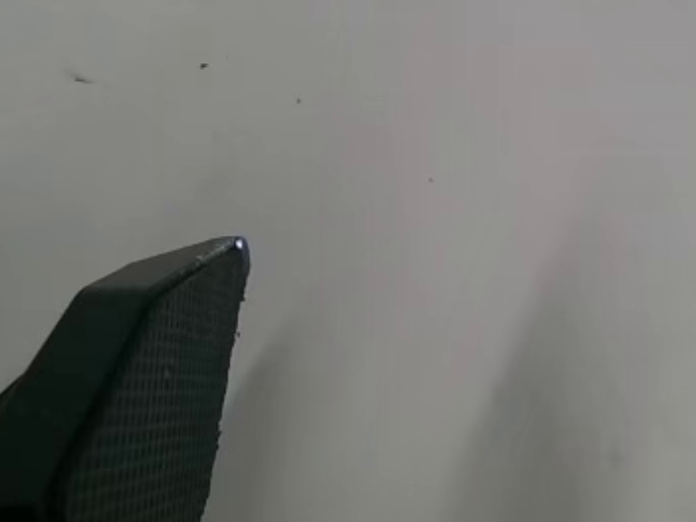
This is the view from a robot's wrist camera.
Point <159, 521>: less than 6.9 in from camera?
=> Yes.
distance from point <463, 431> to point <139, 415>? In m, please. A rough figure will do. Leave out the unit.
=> 0.07
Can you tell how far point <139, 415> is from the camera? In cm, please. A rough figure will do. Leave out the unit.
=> 7
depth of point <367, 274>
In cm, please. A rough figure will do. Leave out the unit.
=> 14
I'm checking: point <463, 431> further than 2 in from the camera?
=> Yes.
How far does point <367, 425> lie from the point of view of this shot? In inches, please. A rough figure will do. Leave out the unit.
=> 5
